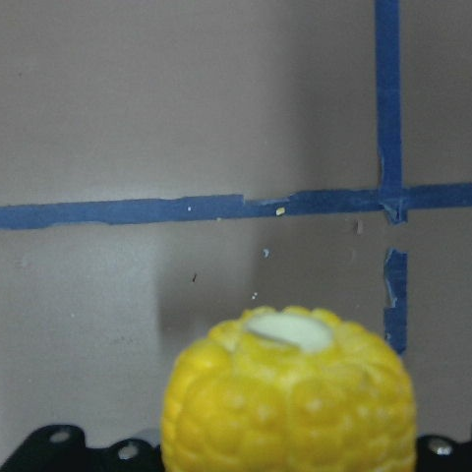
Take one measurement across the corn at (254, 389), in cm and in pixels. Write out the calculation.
True span ≈ 6.0 cm
Endpoints: (167, 389), (411, 389)
Apparent span = 411 - 167 = 244 px
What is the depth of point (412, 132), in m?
0.189
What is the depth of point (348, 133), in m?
0.189
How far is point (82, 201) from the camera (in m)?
0.191
